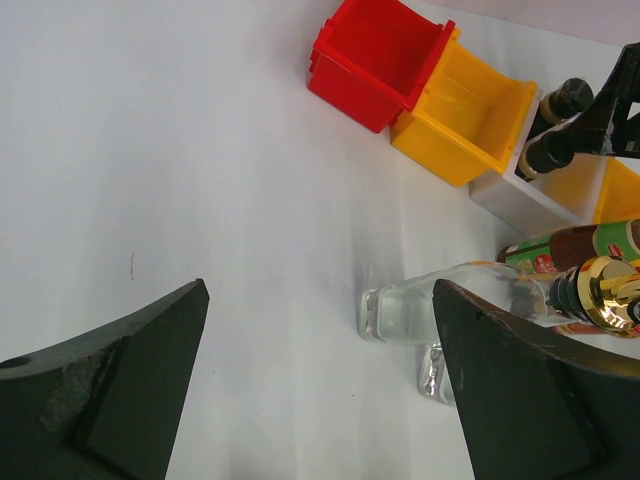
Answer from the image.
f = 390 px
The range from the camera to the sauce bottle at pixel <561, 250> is 40 centimetres.
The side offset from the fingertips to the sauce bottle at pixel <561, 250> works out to 25 centimetres to the right.
